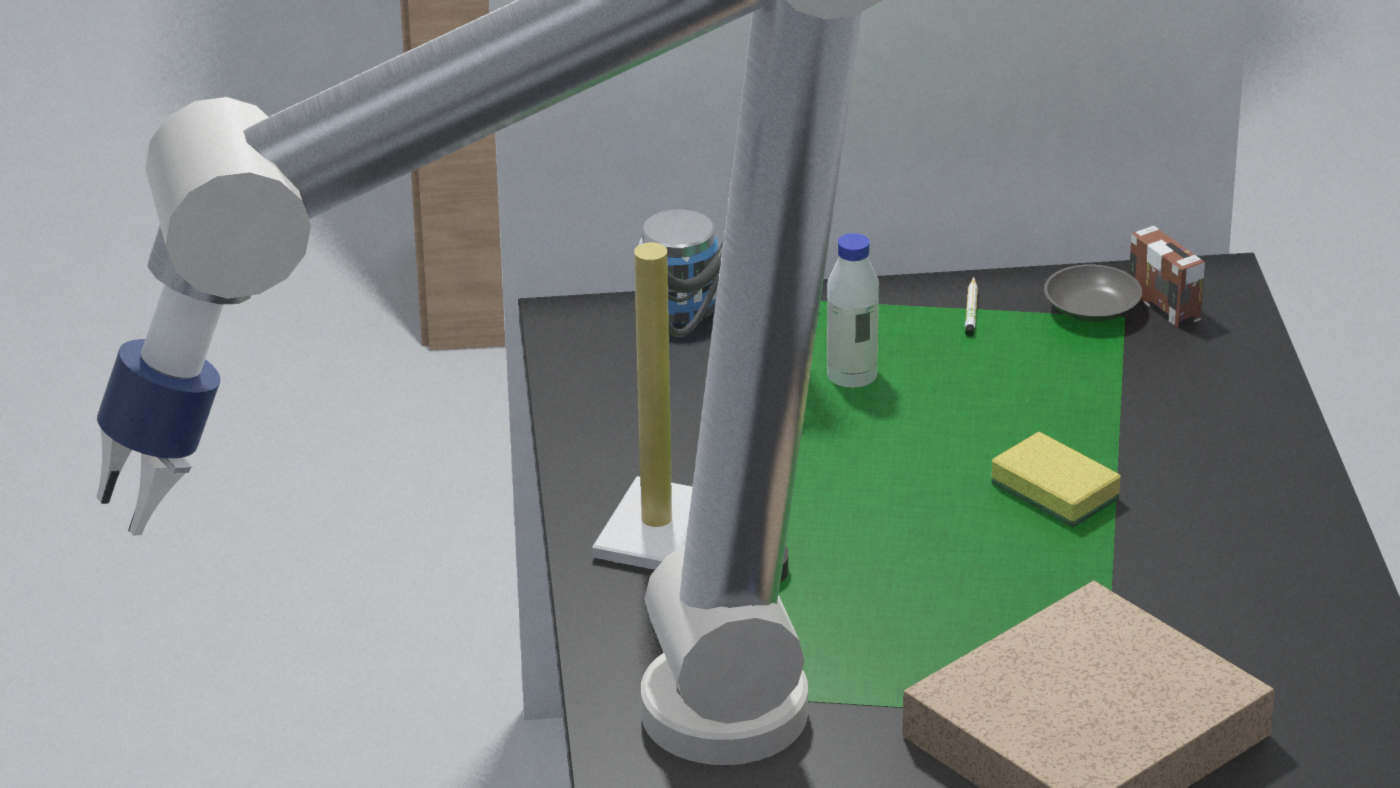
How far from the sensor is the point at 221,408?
481.7cm

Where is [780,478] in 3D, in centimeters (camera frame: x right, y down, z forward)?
(6.5, 6.8, 307.3)

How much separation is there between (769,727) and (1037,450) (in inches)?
19.10

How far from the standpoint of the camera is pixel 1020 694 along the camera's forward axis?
3180 mm

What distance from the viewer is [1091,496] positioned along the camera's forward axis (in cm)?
346.4

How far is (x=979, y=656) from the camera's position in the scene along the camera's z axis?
3.224 metres

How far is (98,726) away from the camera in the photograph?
4.281 meters

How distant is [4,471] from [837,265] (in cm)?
149.5

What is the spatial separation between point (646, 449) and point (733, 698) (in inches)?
12.93

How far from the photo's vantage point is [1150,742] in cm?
312.5

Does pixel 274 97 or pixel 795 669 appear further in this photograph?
pixel 274 97

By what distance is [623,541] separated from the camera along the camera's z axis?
3.430m

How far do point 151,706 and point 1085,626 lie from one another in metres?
1.429

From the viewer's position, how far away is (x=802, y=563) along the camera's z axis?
3.424 m

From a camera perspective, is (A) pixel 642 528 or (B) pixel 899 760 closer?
(B) pixel 899 760

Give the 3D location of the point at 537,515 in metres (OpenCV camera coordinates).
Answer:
(-0.177, 0.132, 4.127)

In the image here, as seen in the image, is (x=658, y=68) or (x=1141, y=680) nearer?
(x=1141, y=680)
